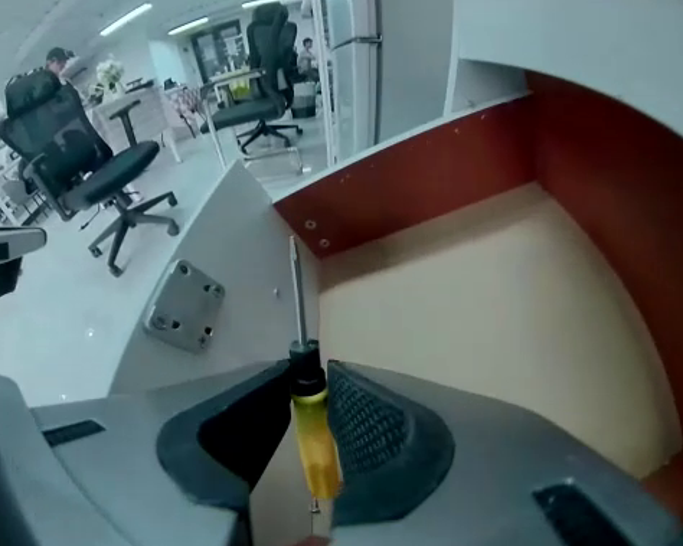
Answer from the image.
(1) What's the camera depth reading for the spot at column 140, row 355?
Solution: It's about 7.0 centimetres away.
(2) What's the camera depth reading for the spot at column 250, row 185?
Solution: It's about 18.7 centimetres away.
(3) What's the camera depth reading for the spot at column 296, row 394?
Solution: It's about 10.2 centimetres away.
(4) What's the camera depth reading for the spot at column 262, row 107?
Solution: It's about 94.2 centimetres away.
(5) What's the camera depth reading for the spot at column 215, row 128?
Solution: It's about 90.9 centimetres away.
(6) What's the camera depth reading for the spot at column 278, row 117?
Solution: It's about 98.7 centimetres away.
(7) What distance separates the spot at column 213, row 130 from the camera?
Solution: Somewhere near 90.6 centimetres.
